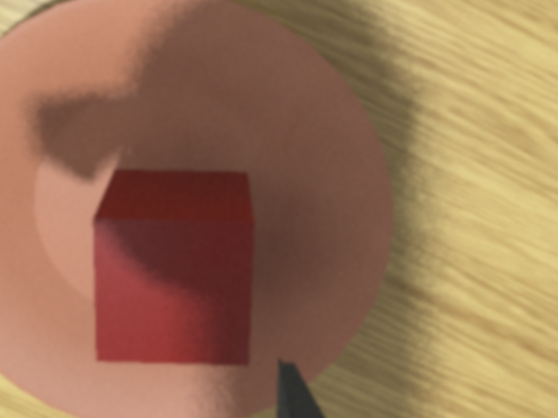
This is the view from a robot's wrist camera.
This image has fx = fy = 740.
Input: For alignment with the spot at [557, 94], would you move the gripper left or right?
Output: right
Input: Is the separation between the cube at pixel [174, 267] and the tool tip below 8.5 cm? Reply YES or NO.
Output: YES
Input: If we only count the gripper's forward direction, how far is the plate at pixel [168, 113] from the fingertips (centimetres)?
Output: 11.6
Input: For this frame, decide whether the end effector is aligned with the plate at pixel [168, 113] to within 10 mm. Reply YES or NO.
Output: NO
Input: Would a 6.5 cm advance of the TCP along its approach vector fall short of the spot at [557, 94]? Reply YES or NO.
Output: YES
